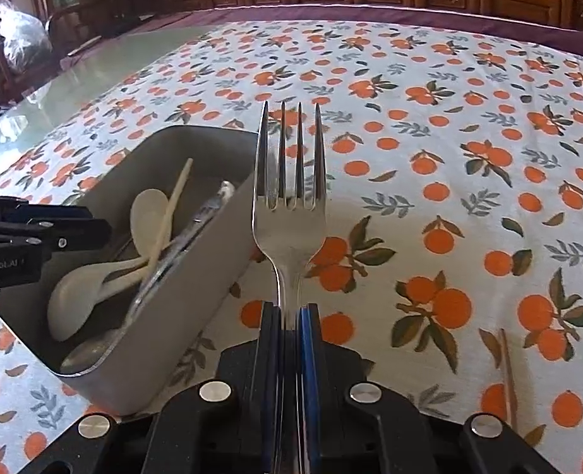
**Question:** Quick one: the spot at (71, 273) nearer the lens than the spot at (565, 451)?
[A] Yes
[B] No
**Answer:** B

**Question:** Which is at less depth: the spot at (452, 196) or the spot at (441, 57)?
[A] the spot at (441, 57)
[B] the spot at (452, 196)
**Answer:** B

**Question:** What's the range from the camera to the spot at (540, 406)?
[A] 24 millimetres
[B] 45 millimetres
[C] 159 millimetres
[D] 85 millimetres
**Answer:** C

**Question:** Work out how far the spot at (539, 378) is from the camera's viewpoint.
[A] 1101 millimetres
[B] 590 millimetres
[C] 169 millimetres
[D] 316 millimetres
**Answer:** C

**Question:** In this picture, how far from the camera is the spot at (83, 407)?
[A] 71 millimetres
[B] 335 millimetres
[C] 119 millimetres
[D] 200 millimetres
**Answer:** D

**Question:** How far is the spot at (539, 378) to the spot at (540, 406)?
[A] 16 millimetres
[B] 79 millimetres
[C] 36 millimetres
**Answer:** A

